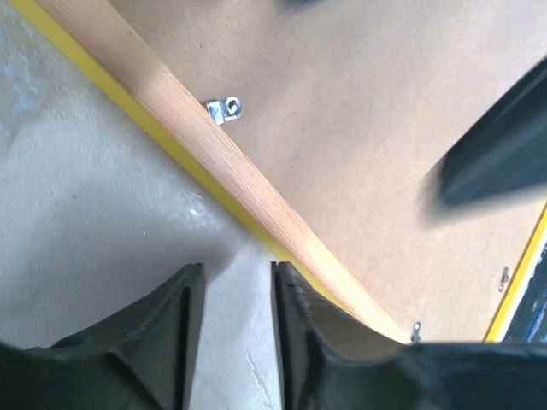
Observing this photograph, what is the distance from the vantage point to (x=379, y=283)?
8.66 inches

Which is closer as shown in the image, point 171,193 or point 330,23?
point 171,193

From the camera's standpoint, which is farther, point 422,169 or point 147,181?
point 422,169

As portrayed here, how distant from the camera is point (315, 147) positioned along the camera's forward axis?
173 millimetres

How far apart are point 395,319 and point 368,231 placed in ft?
0.23

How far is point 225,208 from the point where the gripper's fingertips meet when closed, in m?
0.03

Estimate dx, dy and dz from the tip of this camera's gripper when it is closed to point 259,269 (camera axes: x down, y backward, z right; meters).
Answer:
(0.003, -0.023, 0.008)

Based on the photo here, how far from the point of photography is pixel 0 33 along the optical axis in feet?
0.33

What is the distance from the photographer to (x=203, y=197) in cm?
14.7

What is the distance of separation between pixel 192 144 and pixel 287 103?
0.171 feet

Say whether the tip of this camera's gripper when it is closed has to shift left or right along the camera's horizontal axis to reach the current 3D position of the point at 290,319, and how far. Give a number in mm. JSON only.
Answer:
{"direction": "right", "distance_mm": 19}

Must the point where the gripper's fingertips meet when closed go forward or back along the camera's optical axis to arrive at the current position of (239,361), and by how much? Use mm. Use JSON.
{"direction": "forward", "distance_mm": 25}

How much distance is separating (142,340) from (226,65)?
10.3 cm

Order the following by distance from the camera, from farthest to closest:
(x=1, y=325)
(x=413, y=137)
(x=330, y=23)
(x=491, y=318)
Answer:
(x=491, y=318) → (x=413, y=137) → (x=330, y=23) → (x=1, y=325)

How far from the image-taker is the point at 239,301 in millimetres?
167

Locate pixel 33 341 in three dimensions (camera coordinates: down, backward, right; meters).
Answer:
(0.045, -0.117, -0.080)

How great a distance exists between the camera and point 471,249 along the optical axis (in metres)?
0.29

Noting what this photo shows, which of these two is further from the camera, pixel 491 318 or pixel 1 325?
pixel 491 318

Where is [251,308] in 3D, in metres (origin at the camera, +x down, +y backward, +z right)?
(0.049, -0.172, -0.011)

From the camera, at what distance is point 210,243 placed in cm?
15.2

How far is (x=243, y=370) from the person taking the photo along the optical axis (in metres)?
0.17

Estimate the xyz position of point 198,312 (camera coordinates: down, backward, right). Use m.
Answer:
(0.039, -0.132, -0.027)

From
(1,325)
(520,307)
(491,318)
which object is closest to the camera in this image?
(1,325)

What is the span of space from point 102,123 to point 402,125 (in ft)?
0.52

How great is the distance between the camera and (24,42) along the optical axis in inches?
4.04

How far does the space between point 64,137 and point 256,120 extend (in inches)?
2.79

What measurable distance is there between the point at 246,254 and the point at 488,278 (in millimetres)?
254
